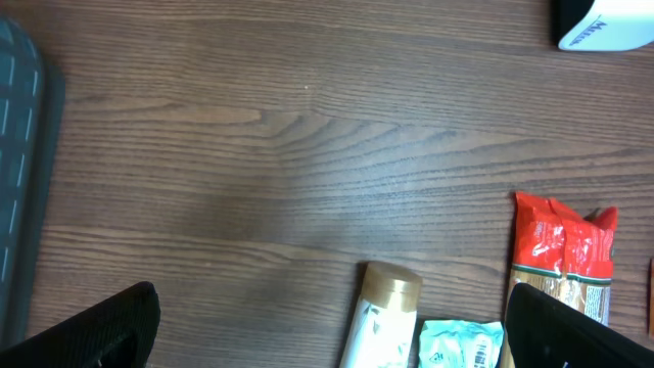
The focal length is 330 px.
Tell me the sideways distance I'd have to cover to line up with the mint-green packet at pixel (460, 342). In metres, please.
0.114 m to the right
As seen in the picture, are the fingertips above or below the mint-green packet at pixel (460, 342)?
above
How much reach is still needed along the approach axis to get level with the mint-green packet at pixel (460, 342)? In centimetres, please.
12.4 cm
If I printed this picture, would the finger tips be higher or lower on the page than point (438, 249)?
lower
